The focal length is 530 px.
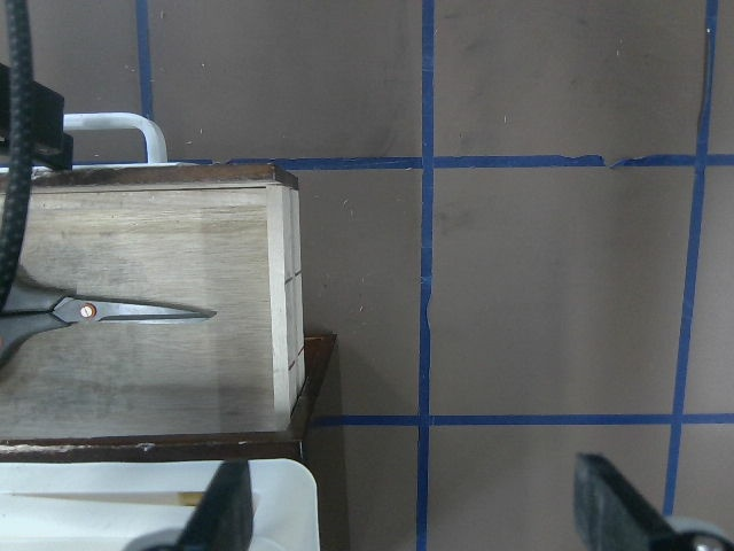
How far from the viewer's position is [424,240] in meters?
0.478

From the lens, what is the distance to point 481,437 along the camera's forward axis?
1.661 ft

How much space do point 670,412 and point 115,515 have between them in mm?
476

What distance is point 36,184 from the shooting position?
0.274 metres

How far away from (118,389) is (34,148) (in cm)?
13.5

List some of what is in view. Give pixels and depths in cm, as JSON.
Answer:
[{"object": "scissors", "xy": [103, 311], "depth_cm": 28.9}]

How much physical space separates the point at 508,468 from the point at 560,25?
40.1cm

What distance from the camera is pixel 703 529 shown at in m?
0.514

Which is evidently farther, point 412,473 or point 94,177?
point 412,473

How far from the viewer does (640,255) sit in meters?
0.477

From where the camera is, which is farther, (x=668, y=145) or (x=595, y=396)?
(x=595, y=396)

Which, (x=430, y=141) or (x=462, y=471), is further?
(x=462, y=471)

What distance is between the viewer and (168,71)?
0.458 m

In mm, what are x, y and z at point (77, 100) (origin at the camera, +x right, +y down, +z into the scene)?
(-254, -154, 463)

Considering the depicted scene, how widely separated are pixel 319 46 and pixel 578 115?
230 mm

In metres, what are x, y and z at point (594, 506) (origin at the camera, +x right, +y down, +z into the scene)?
(0.056, 0.057, 0.132)

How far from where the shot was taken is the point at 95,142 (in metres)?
0.468

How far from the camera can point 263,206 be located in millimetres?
288
